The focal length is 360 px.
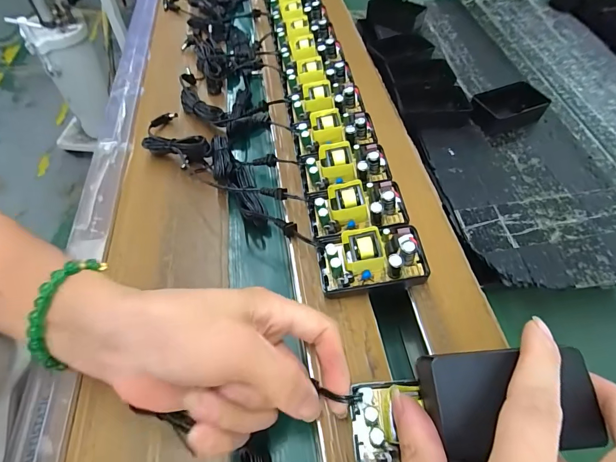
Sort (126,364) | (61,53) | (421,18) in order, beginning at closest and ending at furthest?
(126,364), (421,18), (61,53)

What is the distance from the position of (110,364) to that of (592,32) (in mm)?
664

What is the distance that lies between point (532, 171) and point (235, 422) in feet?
1.09

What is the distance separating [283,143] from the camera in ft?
1.11

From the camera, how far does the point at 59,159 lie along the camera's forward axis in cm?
141.6

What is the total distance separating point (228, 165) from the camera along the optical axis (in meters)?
0.35

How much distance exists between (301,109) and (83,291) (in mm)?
233

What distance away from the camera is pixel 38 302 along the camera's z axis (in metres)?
0.19

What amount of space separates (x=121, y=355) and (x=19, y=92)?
2.06 metres

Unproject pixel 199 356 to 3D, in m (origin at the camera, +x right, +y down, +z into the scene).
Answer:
(-0.051, 0.059, 0.171)

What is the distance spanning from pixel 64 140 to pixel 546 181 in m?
1.57

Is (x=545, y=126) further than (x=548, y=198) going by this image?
Yes

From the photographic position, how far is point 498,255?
289 millimetres

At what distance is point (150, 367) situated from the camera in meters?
0.17

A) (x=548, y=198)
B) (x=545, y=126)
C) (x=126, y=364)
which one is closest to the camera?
(x=126, y=364)

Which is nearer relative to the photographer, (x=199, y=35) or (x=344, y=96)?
(x=344, y=96)

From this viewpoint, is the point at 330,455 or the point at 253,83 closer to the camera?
the point at 330,455

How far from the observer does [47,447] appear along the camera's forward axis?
23.0cm

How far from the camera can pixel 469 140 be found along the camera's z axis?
14.49 inches

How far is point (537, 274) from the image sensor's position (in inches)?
11.01

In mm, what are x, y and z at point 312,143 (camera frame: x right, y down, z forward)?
(4, -75, 309)

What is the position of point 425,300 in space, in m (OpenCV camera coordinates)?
(0.081, 0.048, 0.250)
